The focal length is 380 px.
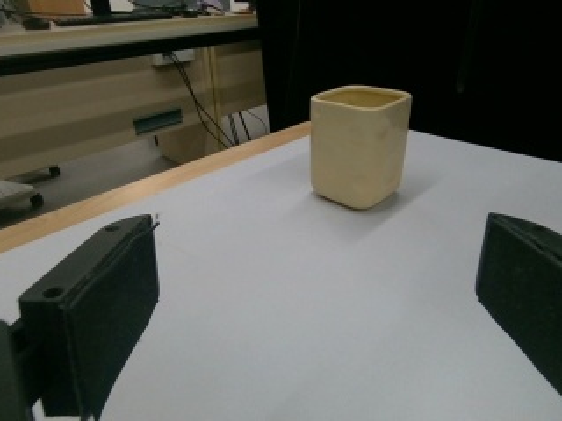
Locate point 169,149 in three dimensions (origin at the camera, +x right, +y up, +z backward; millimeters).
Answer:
(-616, 335, -2097)

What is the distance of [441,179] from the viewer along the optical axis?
1.506 feet

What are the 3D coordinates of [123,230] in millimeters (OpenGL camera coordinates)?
(-36, -5, -86)

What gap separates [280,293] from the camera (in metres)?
0.30

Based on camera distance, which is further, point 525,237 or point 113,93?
point 113,93

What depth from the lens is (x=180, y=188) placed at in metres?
0.46

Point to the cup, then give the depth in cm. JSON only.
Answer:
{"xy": [359, 146], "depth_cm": 36.2}

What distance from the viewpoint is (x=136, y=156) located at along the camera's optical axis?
2173 mm

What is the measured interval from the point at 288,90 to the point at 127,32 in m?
0.59

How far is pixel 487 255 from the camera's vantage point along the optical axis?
9.3 cm

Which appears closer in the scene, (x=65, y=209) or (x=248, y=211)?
(x=248, y=211)

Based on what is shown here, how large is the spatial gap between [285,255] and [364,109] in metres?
0.15

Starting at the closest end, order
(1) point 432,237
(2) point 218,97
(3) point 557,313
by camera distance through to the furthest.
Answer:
1. (3) point 557,313
2. (1) point 432,237
3. (2) point 218,97

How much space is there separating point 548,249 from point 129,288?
0.09 metres

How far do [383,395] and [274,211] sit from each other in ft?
0.74

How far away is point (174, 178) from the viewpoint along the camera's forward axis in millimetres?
538

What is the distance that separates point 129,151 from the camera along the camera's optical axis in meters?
2.25

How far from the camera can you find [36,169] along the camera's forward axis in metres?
1.29
